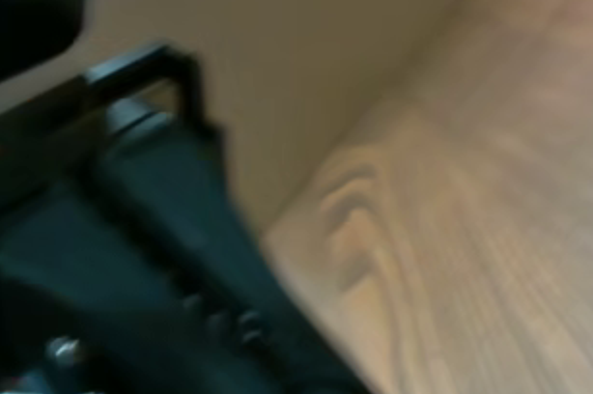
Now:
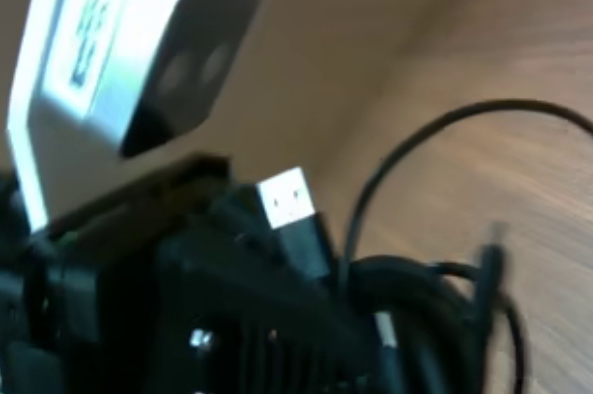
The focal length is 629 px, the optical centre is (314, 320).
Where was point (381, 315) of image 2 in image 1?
moved
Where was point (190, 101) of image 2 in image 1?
moved
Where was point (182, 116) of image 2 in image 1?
moved
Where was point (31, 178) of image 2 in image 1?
moved
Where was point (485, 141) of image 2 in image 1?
out of view
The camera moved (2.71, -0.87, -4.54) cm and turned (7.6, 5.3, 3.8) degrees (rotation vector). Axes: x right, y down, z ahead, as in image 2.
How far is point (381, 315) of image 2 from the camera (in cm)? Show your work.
Same point in image 1: it moved, so can't triangulate
Estimated depth ≈ 15.6 cm
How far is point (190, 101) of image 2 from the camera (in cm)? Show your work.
Same point in image 1: it moved, so can't triangulate
Estimated depth ≈ 15.5 cm
